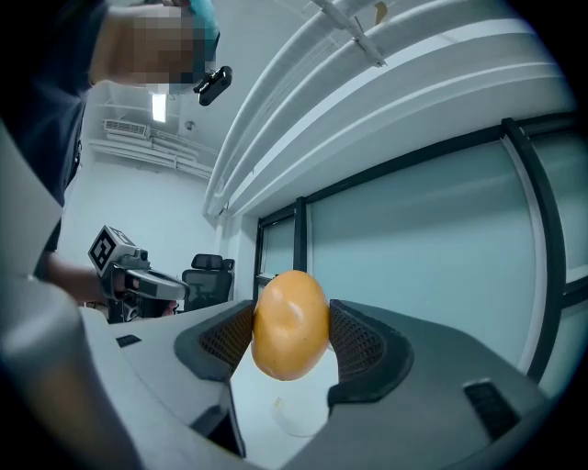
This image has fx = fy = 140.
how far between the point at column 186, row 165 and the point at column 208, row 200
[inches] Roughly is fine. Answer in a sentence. A straight line from the point at column 186, row 165 to the point at column 208, row 200 would be 40 in long.
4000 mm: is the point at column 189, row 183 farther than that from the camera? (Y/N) N
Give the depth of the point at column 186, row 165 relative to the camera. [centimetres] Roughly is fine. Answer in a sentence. Measured from the camera, the point at column 186, row 165 is 200 cm away.
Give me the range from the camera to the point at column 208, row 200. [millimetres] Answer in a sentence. The depth of the point at column 208, row 200 is 1847 mm.
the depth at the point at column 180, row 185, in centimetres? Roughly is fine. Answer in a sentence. The point at column 180, row 185 appears at a camera distance of 216 cm.
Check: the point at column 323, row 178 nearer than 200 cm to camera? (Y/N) Y
